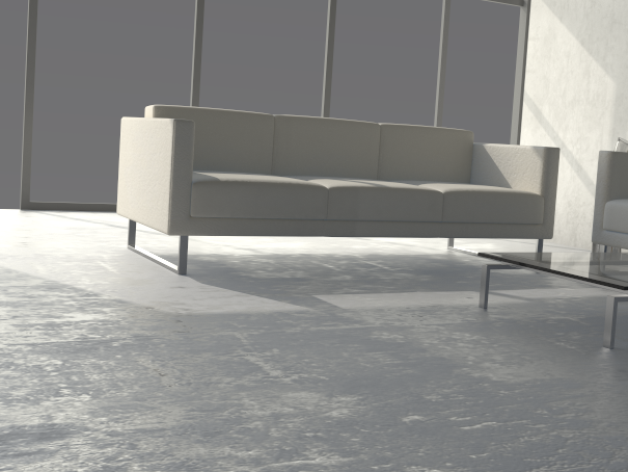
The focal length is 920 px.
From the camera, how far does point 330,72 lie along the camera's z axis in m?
6.53

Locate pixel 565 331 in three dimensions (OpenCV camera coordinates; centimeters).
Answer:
(80, 30, 287)

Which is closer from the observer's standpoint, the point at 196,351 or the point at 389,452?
the point at 389,452

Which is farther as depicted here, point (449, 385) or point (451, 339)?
point (451, 339)

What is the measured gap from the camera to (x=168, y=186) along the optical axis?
139 inches

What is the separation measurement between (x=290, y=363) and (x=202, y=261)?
176 centimetres

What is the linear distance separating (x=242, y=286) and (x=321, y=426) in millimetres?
1633

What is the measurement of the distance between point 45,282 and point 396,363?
1464 millimetres

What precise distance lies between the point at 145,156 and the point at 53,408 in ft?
6.88

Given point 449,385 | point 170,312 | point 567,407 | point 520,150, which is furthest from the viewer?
point 520,150

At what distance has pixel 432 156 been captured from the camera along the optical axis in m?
4.68

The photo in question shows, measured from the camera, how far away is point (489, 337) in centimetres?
271

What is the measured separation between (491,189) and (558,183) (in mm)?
1703

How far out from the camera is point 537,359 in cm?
246

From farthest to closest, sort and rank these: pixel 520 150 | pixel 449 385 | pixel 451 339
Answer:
pixel 520 150
pixel 451 339
pixel 449 385

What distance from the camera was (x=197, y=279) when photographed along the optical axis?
3505mm

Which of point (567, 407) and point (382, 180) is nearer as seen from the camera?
point (567, 407)

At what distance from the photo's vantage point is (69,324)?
8.51ft

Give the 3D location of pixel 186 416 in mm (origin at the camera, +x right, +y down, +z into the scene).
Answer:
(-245, 348, 1823)

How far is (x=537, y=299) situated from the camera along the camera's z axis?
3.45 m

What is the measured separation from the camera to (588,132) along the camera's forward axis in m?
5.46

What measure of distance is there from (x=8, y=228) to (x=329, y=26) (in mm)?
2757

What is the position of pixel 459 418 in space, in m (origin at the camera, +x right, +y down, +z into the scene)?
(0.30, 0.37, 1.89)
